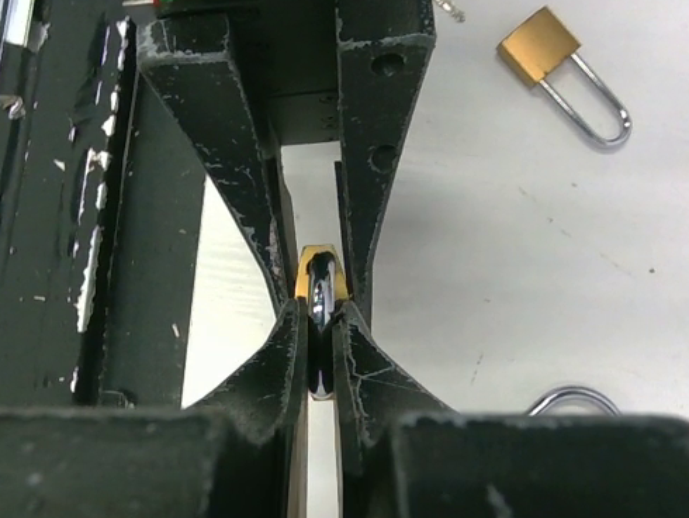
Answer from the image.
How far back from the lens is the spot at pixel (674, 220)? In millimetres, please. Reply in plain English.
From where the picture was taken, the spot at pixel (674, 220) is about 258 millimeters away.
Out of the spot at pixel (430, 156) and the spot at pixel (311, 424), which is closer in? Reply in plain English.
In this photo, of the spot at pixel (430, 156) and the spot at pixel (311, 424), the one closer to the camera is the spot at pixel (311, 424).
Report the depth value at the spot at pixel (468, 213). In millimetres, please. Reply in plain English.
The range from the camera to the spot at pixel (468, 213) is 255 millimeters.
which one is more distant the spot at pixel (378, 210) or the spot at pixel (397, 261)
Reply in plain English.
Of the spot at pixel (378, 210) and the spot at pixel (397, 261), the one sitting further away is the spot at pixel (397, 261).
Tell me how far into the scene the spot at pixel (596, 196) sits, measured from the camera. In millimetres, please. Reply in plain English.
The distance between the lens and the spot at pixel (596, 196) is 258 millimeters.
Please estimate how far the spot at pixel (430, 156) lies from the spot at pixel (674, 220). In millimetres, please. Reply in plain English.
A string stretched from the spot at pixel (430, 156) to the spot at pixel (674, 220) would measure 117 millimeters.
